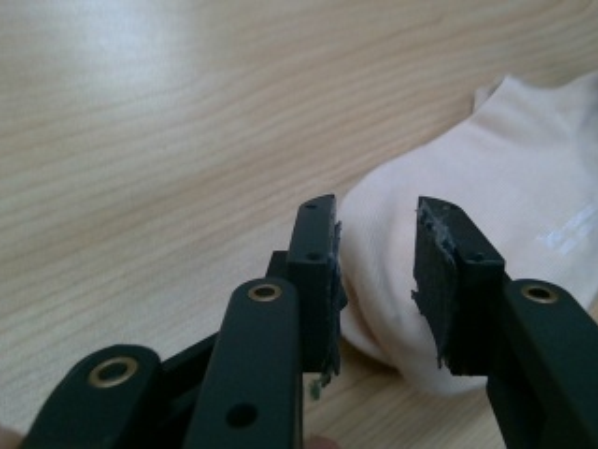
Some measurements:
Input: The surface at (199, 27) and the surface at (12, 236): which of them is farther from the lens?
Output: surface at (199, 27)
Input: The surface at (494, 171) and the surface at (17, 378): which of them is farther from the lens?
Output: surface at (494, 171)
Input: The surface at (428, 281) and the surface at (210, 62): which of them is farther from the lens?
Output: surface at (210, 62)
